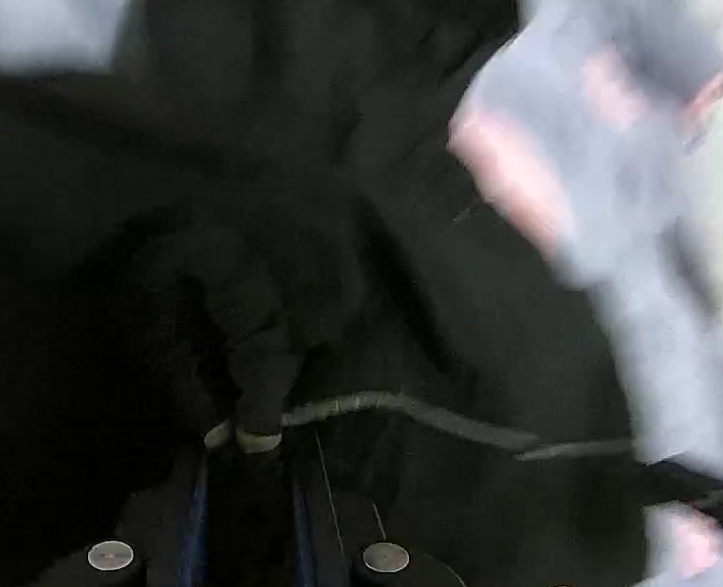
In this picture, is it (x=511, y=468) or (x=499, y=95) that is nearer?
(x=511, y=468)

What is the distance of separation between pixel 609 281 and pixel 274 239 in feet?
1.437

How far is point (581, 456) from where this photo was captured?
35.3cm

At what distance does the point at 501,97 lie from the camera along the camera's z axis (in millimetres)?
510

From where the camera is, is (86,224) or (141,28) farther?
(141,28)

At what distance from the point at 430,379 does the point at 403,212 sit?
0.082m

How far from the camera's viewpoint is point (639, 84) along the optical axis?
33.09 inches

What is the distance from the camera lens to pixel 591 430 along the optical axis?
0.373 m

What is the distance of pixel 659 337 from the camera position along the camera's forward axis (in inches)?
25.23

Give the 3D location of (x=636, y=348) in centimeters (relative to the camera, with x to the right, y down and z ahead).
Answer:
(28.8, 5.7, 56.3)

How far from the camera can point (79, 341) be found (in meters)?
0.159

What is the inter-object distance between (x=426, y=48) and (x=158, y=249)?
223 mm

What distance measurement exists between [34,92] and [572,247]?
0.460 metres

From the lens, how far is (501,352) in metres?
0.317

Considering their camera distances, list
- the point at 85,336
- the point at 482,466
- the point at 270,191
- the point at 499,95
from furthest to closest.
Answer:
the point at 499,95
the point at 482,466
the point at 270,191
the point at 85,336

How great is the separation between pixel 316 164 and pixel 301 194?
0.019 metres

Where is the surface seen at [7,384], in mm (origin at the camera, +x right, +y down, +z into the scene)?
(-97, 26, 140)

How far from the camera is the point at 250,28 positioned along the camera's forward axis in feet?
0.798

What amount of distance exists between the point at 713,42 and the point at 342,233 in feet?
2.873

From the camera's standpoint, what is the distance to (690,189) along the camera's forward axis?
0.866 meters

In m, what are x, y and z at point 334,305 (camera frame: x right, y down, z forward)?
(-0.011, 0.005, 0.243)

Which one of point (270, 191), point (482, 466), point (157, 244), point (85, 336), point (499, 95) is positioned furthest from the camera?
point (499, 95)
